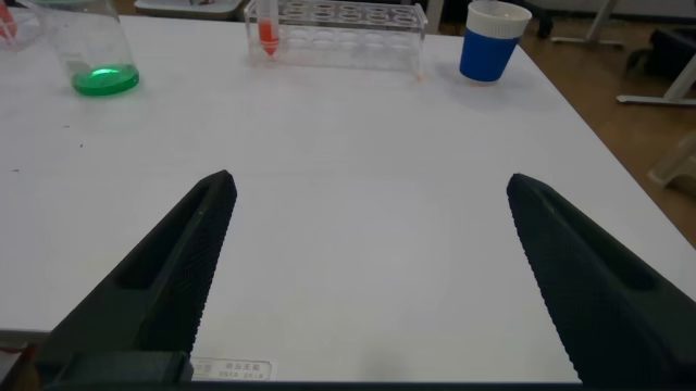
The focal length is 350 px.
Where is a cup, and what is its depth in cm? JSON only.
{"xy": [496, 20], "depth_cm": 42.7}
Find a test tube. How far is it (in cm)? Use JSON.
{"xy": [272, 39], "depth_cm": 48.2}
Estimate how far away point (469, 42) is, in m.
0.474
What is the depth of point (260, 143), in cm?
37.1
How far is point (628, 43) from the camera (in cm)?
274.9
